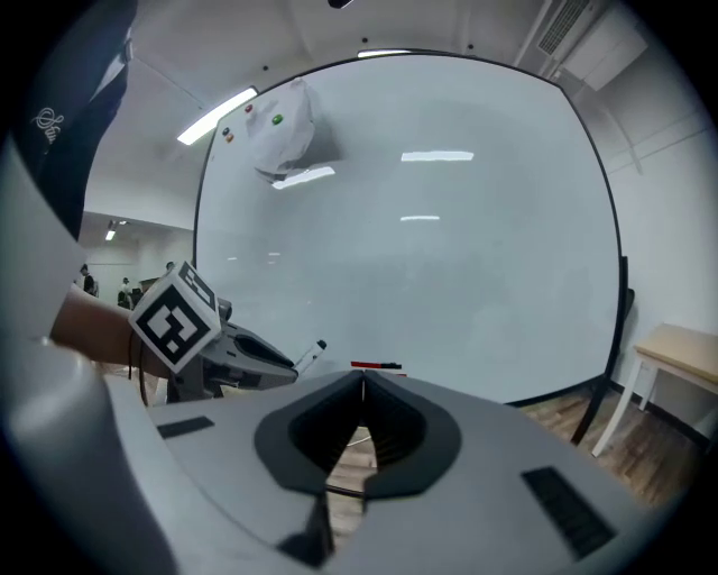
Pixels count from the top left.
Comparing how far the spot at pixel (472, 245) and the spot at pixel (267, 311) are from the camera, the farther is the spot at pixel (267, 311).
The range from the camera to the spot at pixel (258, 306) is 36 centimeters.
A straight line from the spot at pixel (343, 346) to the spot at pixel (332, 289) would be 11 centimeters long.
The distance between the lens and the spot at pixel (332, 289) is 31 centimeters.
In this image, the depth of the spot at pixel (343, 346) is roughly 32 centimeters.
